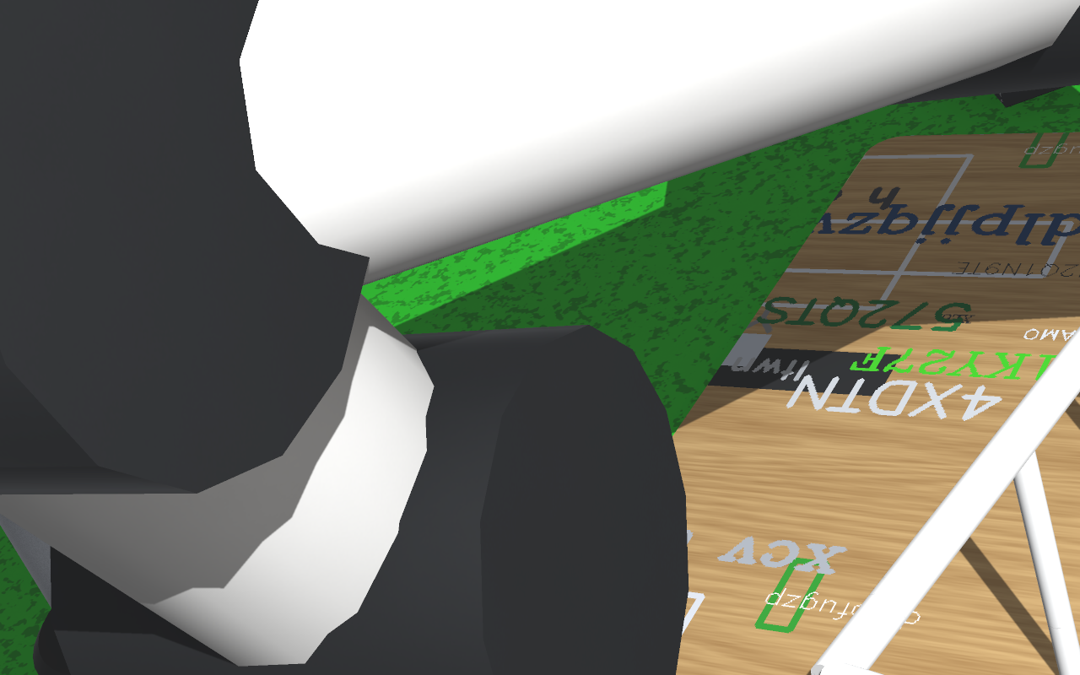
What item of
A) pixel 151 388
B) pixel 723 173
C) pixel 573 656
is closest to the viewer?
pixel 151 388

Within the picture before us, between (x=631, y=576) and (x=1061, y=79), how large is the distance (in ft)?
0.517

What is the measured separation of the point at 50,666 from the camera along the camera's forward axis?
2.149 ft

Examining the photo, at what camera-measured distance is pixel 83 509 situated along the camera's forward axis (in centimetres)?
32.9

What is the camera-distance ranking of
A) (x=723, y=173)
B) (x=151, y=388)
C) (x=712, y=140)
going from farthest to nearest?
1. (x=723, y=173)
2. (x=712, y=140)
3. (x=151, y=388)

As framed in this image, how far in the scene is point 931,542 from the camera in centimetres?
28.8

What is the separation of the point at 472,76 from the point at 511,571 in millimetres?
106

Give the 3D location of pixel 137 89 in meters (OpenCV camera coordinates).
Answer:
(-0.061, -0.037, 0.279)

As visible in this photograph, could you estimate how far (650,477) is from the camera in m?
0.435

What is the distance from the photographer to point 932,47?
0.390 m

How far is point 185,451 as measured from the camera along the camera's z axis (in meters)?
0.285

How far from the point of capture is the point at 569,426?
1.311 feet

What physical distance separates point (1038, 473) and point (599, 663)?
0.429 feet

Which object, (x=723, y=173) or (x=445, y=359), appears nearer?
(x=445, y=359)

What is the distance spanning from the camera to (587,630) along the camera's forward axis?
1.322ft

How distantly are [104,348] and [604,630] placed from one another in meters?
0.173

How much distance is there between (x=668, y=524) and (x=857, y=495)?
0.214m

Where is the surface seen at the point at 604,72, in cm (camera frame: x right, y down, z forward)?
(1.2, -4.9, 33.9)

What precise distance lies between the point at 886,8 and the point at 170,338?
17.0cm

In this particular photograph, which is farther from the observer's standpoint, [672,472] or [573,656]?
[672,472]

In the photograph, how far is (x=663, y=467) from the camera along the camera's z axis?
17.41 inches

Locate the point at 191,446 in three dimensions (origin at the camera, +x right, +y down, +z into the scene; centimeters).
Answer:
(-5.4, 1.7, 28.6)

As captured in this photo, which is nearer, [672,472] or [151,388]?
[151,388]
